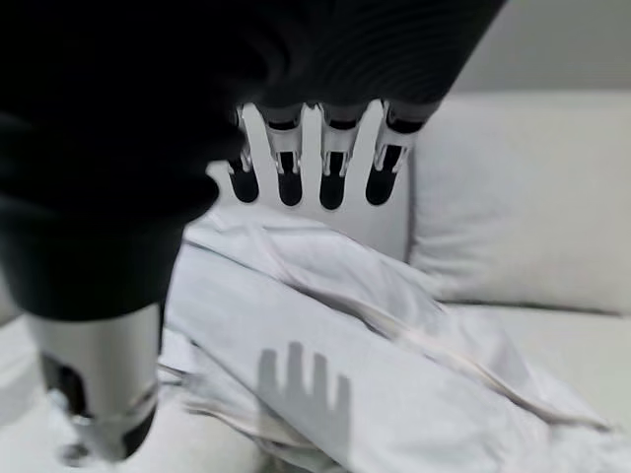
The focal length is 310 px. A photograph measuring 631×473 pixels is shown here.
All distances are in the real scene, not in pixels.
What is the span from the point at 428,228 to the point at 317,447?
0.410 meters

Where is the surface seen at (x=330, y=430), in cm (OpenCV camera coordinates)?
(2.6, 15.2, 26.6)

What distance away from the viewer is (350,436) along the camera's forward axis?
264 mm

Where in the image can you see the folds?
(393,365)

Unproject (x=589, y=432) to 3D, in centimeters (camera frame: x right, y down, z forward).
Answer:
(28.5, 17.8, 30.2)

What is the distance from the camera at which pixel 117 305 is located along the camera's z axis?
5.7 cm

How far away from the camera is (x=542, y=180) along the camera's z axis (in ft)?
1.593

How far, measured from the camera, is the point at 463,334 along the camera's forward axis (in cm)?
35.4

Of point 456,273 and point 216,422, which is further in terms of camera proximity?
point 456,273

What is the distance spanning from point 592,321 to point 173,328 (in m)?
0.614

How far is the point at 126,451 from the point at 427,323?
0.337 metres

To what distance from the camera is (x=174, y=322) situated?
0.333 metres

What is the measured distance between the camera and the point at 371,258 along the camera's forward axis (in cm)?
36.6

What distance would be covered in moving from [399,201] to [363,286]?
0.979 ft

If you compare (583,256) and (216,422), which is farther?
(583,256)

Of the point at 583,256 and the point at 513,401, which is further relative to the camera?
the point at 583,256

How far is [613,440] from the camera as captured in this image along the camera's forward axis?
294 mm

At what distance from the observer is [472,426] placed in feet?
0.921
